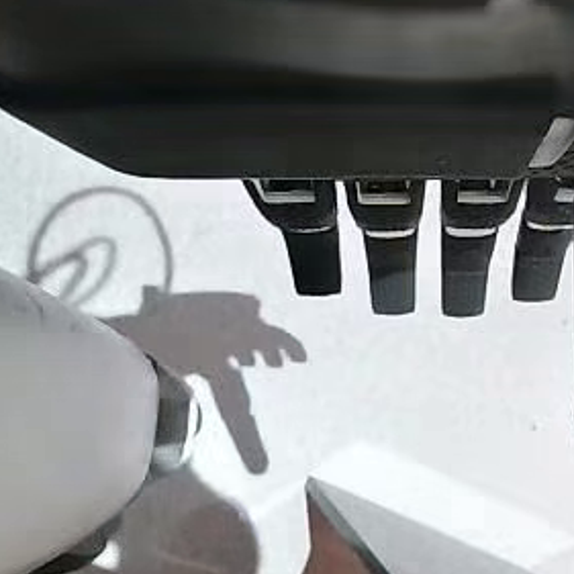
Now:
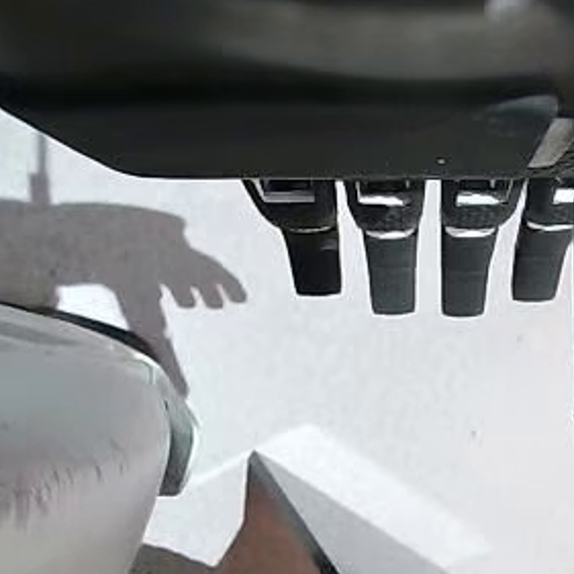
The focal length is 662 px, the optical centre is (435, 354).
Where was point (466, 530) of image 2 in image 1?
[544, 527]
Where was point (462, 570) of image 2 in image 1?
[548, 570]
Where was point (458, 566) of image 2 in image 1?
[543, 566]
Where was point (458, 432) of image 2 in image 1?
[516, 427]
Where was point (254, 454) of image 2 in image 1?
[310, 479]
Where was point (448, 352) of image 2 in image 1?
[490, 349]
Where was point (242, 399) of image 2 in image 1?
[288, 428]
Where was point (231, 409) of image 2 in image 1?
[280, 439]
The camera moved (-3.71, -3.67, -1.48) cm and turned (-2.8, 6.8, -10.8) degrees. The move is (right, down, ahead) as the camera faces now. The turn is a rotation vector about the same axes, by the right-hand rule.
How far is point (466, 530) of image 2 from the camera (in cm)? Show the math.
Same point in image 1: (544, 527)
Lens distortion: small
Corrected for the turn = (544, 527) rotated by (2.8, -6.8, 10.8) degrees = (434, 501)
Parallax in x = 434 - 466 = -32 px
Pixels from centre = 434 - 435 = -1 px
Depth = (focal length * move right - pixels from centre * move ahead) / parallax = (662 * (-3.71) - (-1) * (-1.48)) / (-32) = (-2456.02 - 1.48) / (-32) = -2457.5 / (-32) = 76.8 cm
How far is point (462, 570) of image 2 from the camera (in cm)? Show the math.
Same point in image 1: (548, 570)
Lens distortion: small
Corrected for the turn = (548, 570) rotated by (2.8, -6.8, 10.8) degrees = (430, 543)
Parallax in x = 430 - 462 = -32 px
Pixels from centre = 430 - 435 = -5 px
Depth = (focal length * move right - pixels from centre * move ahead) / parallax = (662 * (-3.71) - (-5) * (-1.48)) / (-32) = (-2456.02 - 7.4) / (-32) = -2463.42 / (-32) = 77.0 cm
